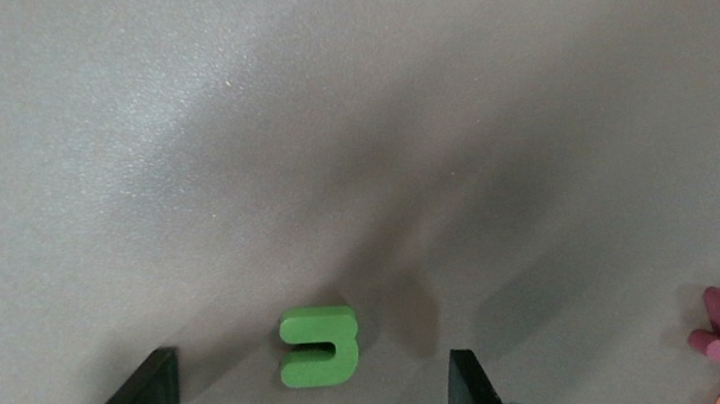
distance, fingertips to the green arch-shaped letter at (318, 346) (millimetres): 19
